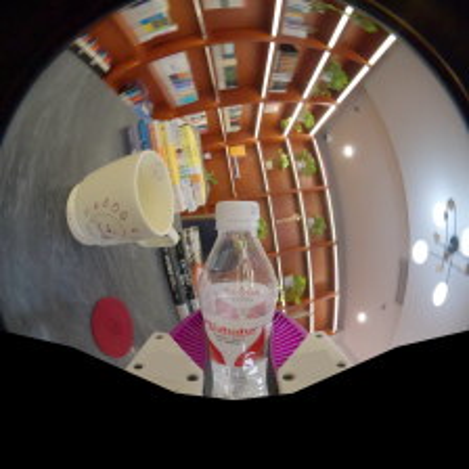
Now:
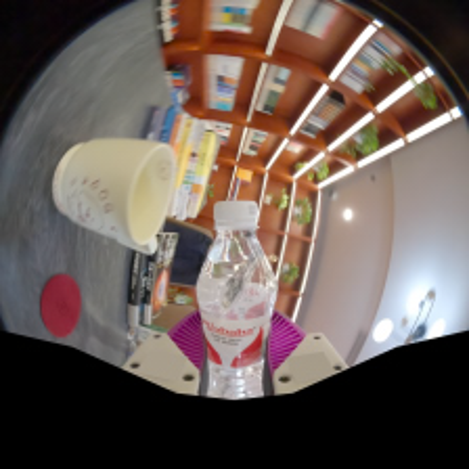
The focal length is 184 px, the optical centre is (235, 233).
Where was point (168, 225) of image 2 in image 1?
[185, 221]
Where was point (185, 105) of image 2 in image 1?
[153, 114]
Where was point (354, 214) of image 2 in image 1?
[355, 149]
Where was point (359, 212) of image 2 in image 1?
[358, 146]
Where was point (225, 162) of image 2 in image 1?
[214, 147]
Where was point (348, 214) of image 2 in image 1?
[349, 151]
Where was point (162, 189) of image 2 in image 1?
[162, 187]
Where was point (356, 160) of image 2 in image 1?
[334, 97]
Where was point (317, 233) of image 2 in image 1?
[327, 179]
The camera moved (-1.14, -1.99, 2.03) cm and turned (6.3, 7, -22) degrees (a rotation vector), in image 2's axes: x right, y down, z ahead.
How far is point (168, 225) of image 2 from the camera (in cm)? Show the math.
Same point in image 1: (185, 221)
Lens distortion: small
With the camera's turn undone = (185, 221) rotated by (-6.3, -7, 22) degrees = (166, 218)
Shift in y = 218 − 225 = -7 px, too small to triangulate
Depth by eye ≈ 96.9 cm
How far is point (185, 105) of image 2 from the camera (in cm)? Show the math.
Same point in image 1: (153, 114)
Lens distortion: too large to triangulate
Depth by eye ≈ 138.5 cm
